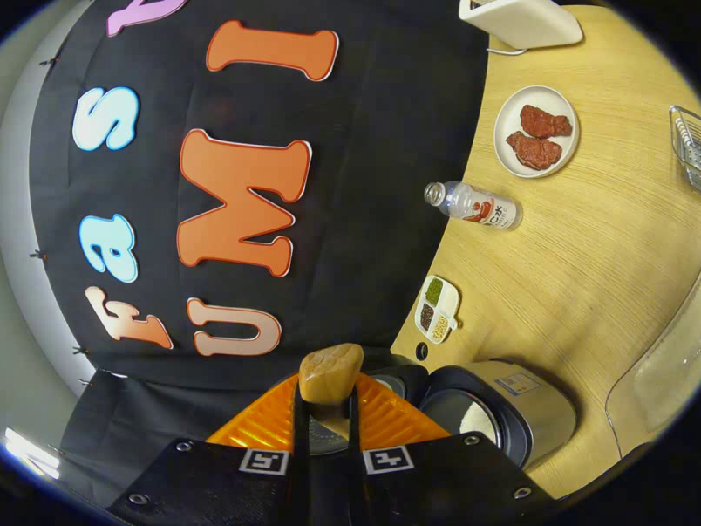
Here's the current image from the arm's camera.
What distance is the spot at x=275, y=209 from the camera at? About 59.0 centimeters.
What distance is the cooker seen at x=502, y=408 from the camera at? About 23.0 centimeters.
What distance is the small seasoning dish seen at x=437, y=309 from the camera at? About 65.4 centimeters.
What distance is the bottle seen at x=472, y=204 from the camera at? About 39.0 centimeters.
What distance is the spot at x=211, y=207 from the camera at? About 55.9 centimeters.
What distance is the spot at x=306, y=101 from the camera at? About 48.4 centimeters.
